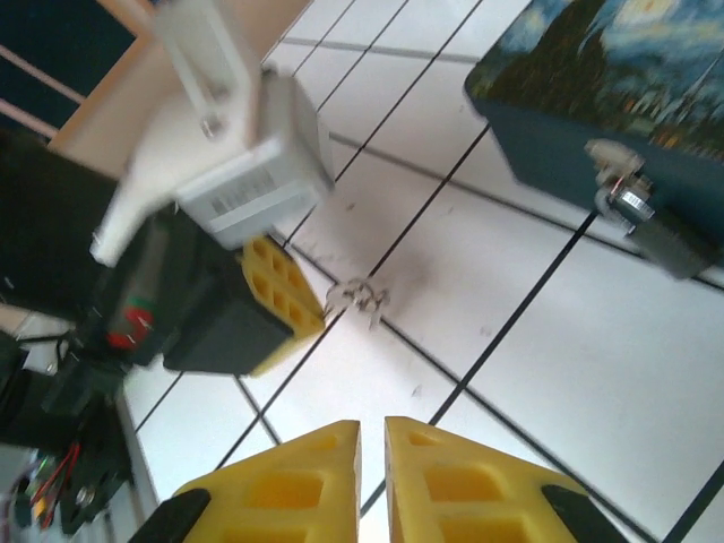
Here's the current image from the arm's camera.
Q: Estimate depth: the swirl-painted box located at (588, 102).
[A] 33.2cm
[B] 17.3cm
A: B
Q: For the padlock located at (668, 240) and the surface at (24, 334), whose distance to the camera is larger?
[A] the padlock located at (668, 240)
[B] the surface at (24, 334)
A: B
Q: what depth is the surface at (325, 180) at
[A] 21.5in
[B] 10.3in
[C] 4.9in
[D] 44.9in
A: C
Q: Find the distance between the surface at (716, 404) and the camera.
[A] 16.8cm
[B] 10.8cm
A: A
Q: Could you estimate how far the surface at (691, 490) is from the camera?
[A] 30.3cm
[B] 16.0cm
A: B
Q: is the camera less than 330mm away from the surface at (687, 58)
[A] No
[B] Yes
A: B
